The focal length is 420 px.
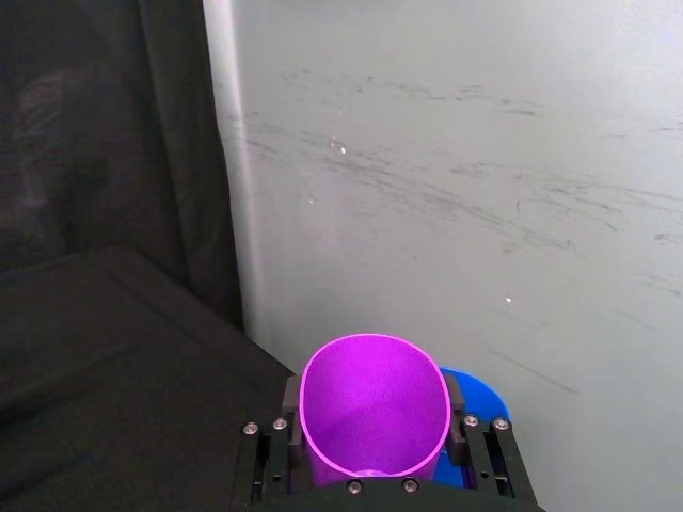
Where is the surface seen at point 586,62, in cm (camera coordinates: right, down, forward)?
(24.5, -19.4, 41.5)

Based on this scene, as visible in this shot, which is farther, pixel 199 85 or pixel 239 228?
pixel 239 228

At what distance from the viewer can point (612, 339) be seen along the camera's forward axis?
1.577ft

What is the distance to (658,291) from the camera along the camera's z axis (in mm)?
431

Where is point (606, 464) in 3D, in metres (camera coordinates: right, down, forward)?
(0.343, 0.268, 0.536)

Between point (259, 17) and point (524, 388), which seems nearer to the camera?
point (524, 388)

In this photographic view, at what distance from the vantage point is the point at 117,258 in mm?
738

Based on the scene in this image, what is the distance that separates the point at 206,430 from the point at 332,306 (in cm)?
47.6

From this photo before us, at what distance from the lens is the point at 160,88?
726 millimetres

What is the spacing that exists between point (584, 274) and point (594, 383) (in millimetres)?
143

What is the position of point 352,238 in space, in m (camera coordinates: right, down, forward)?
(0.022, -0.033, 0.759)

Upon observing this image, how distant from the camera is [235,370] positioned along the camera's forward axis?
49.3cm

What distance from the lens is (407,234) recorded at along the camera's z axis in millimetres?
660

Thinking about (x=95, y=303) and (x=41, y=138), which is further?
(x=41, y=138)

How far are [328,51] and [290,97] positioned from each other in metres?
0.128

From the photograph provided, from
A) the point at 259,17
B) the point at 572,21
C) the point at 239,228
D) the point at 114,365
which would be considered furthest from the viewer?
the point at 239,228

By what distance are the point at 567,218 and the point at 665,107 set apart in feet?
0.452

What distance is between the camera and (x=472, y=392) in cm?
22.6

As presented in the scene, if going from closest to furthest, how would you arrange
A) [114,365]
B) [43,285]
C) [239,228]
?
1. [114,365]
2. [43,285]
3. [239,228]

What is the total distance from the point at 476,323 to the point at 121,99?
2.223 feet

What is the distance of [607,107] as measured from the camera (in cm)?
41.4

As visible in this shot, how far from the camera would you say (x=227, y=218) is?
0.923 m

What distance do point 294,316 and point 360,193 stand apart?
0.412m
